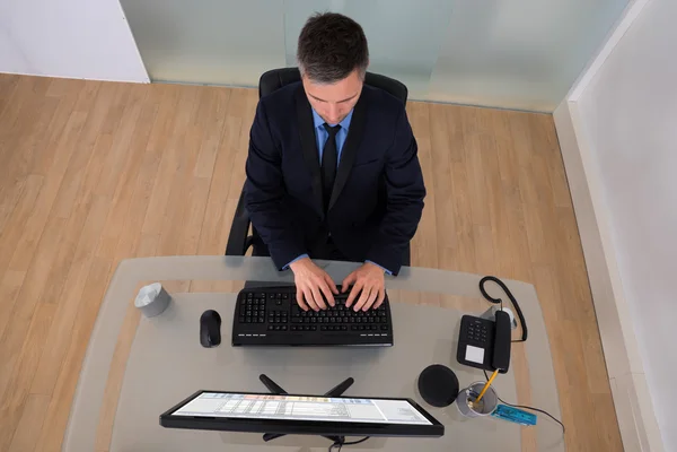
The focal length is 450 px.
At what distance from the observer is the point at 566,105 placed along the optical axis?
278 centimetres

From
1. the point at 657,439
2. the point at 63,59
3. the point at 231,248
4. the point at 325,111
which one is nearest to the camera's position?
the point at 325,111

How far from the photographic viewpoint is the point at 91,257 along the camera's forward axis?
229 centimetres

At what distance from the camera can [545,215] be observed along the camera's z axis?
8.45 feet

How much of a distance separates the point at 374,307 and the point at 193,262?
0.60m

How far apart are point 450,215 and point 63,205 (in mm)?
2101

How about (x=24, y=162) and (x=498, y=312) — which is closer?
(x=498, y=312)

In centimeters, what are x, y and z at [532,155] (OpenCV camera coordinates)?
(118, -43, 276)

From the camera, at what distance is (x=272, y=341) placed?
1254mm

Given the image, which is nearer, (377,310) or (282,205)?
(377,310)

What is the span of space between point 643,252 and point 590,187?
51 centimetres

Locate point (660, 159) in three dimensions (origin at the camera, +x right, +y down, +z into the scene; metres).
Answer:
(1.46, -0.30, 2.04)

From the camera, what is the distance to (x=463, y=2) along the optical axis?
2.39 m

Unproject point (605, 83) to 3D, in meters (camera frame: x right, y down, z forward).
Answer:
(1.48, -0.79, 2.51)

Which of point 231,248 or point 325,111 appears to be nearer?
point 325,111

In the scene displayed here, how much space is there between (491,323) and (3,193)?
2524 mm

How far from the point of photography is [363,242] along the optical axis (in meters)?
1.65

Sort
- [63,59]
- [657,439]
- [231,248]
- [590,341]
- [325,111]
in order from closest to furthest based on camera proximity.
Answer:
1. [325,111]
2. [231,248]
3. [657,439]
4. [590,341]
5. [63,59]

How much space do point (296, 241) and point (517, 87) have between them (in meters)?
2.08

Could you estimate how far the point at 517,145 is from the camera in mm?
2797

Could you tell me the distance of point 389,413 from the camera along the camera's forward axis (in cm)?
99

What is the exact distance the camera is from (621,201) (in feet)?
7.55

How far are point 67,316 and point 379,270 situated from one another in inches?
64.1
